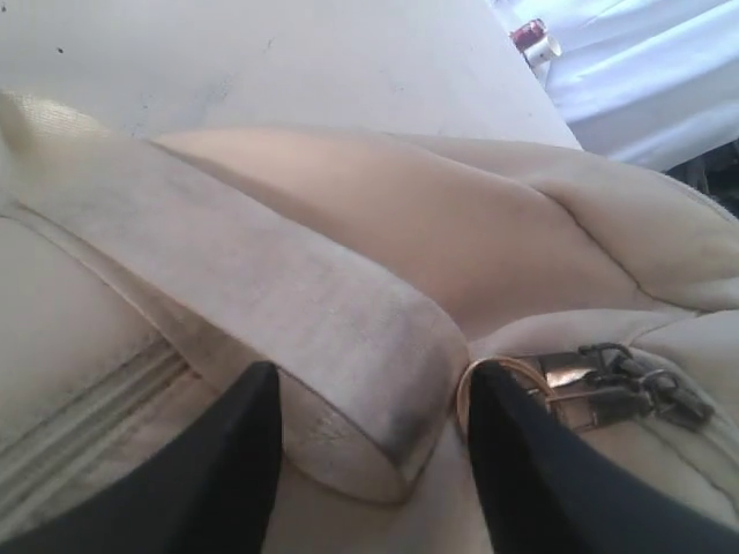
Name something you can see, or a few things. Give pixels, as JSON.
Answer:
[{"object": "strap", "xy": [267, 290]}]

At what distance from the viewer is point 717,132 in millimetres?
1647

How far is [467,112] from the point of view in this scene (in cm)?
42.0

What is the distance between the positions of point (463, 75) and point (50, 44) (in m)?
0.298

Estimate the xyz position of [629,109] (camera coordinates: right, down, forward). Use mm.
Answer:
(753, -410, 1650)

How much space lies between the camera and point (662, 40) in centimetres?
154.9

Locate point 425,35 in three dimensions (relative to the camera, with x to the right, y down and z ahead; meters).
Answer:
(0.043, -0.161, 0.424)

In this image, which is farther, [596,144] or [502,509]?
[596,144]

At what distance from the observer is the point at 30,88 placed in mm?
209

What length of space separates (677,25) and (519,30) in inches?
18.13

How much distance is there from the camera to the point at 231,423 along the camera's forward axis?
9.0 centimetres

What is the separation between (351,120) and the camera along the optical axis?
325 mm

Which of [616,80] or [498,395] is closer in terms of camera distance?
[498,395]

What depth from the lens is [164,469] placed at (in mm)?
78

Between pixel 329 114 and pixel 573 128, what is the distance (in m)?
1.577

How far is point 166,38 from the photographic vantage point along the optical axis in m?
0.260

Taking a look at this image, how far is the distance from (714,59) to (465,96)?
1394 mm

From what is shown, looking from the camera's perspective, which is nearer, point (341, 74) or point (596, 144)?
point (341, 74)
